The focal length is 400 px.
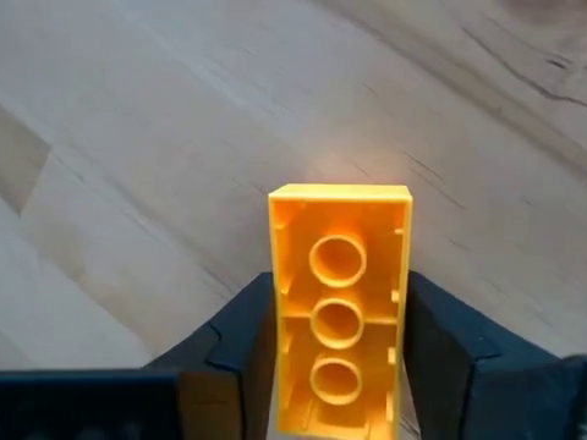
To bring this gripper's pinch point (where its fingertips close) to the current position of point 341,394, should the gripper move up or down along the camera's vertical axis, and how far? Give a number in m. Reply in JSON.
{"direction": "down", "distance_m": 0.022}

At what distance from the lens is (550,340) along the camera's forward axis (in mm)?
90

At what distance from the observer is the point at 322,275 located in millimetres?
88

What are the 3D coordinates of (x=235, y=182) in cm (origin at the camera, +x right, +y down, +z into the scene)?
(-1.4, -0.9, 9.7)

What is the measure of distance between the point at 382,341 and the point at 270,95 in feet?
0.20

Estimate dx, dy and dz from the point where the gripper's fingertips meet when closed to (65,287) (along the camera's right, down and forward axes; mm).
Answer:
(-76, 0, 2)

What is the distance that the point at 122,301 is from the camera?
0.11 meters

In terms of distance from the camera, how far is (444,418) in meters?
0.07

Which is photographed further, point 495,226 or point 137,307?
point 137,307

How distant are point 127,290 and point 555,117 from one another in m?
0.11

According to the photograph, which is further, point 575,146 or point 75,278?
point 75,278

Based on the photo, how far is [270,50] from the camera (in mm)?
88

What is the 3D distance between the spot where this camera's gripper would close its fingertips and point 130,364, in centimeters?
6.2

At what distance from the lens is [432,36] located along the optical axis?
81 millimetres

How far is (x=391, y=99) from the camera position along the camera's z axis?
0.09m

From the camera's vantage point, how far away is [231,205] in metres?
0.10

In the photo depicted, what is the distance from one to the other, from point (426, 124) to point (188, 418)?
7.2 cm

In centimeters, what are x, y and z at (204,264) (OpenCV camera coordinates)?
(-2.3, 1.2, 10.3)

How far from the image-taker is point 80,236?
0.11m

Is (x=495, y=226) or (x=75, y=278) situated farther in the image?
(x=75, y=278)

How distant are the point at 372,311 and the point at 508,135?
4.8 centimetres

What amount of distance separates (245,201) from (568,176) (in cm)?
7.1

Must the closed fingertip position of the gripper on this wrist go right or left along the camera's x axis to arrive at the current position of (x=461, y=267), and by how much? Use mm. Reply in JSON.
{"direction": "right", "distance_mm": 27}

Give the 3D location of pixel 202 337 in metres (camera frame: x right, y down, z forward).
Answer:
(-0.016, 0.020, 0.069)
